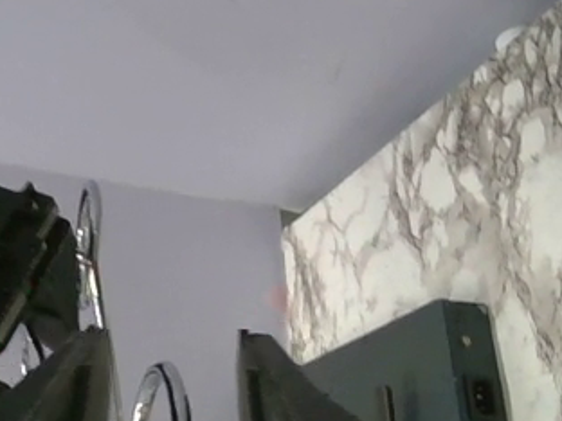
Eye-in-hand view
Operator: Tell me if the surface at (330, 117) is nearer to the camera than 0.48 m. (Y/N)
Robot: N
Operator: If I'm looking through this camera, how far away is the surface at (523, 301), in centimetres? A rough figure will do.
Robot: 51
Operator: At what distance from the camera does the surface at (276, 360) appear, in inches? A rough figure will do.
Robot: 5
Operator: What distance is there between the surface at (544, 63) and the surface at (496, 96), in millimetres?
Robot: 48
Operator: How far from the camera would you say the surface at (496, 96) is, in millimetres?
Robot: 571
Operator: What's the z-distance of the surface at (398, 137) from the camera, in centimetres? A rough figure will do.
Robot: 68
